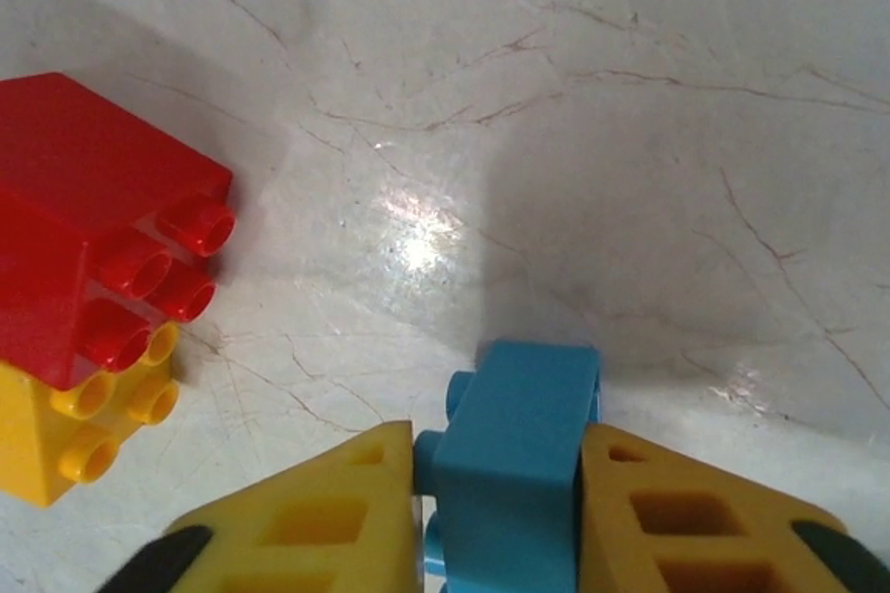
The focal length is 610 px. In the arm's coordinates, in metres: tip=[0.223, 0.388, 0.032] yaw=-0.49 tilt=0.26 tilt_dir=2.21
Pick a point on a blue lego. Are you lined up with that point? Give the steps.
Blue lego: pixel (519, 423)
Spot straight below the gripper: (497, 460)
Gap right in the picture ≈ 0.003 m
Gap up in the picture ≈ 0.009 m
Picture right, in the arm's axes = (cos(yaw), sin(yaw)) = (cos(-0.49), sin(-0.49)) = (0.882, -0.471)
Picture up, in the arm's axes = (-sin(yaw), cos(yaw)) = (0.471, 0.882)
Move = gap right × picture right + gap up × picture up = 0.003 × (0.882, -0.471) + 0.009 × (0.471, 0.882) = (0.007, 0.007) m
New position = tip + move = (0.223, 0.388) + (0.007, 0.007) = (0.230, 0.395) m
Length of the move = √(0.007² + 0.007²) = 0.010 m
Lined up (within 0.02 m)? 0.010 < 0.02, so yes
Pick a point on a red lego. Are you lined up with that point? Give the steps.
Red lego: pixel (87, 206)
Spot straight below the gripper: (497, 460)
Gap right in the picture ≈ -0.058 m
Gap up in the picture ≈ 0.039 m
Picture right, in the arm's axes = (cos(yaw), sin(yaw)) = (cos(-0.49), sin(-0.49)) = (0.882, -0.471)
Picture up, in the arm's axes = (-sin(yaw), cos(yaw)) = (0.471, 0.882)
Move = gap right × picture right + gap up × picture up = -0.058 × (0.882, -0.471) + 0.039 × (0.471, 0.882) = (-0.033, 0.062) m
New position = tip + move = (0.223, 0.388) + (-0.033, 0.062) = (0.190, 0.450) m
Length of the move = √((-0.033)² + 0.062²) = 0.070 m
Lined up (within 0.02 m)? 0.070 ≥ 0.02, so no
